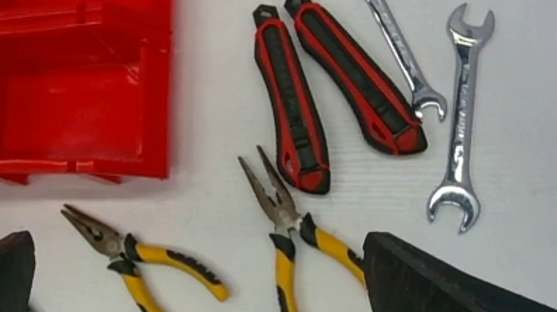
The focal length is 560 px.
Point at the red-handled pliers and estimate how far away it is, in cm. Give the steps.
Pixel: (287, 103)
Edge pixels: (271, 8), (310, 192)
Span in pixels = √((310 − 271)² + (192 − 8)²) = 188 px
True span ≈ 15.2 cm
Distance = focal length × true span ÷ span in pixels = 560 × 15.2 ÷ 188 = 45.3 cm
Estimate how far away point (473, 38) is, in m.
0.409
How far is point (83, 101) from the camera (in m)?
0.484
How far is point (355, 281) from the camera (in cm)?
40.5
